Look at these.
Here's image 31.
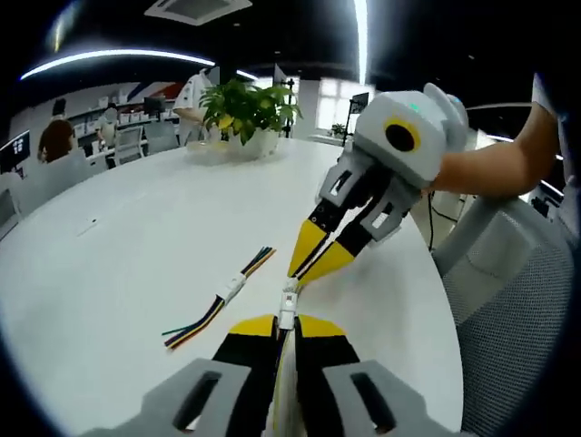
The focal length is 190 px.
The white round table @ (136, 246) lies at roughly 20.3 cm from the camera.
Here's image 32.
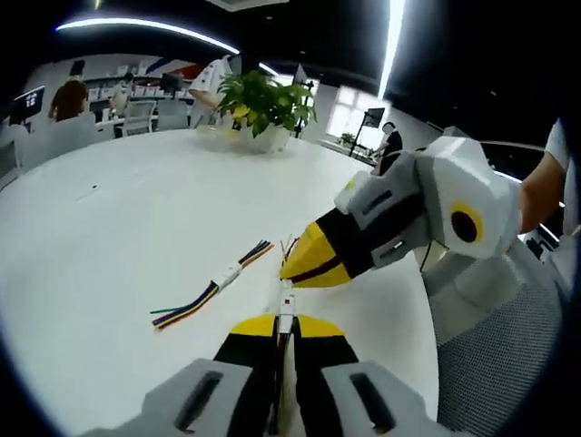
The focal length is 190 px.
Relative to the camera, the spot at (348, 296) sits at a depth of 19.5 cm.
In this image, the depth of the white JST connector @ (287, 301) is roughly 12.8 cm.
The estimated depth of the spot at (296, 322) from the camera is 10.5 cm.
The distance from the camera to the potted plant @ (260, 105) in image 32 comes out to 54.4 cm.
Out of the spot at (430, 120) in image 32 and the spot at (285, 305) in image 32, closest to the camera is the spot at (285, 305) in image 32.
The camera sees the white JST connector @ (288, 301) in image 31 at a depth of 12.8 cm.
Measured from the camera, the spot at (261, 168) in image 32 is 51.9 cm away.
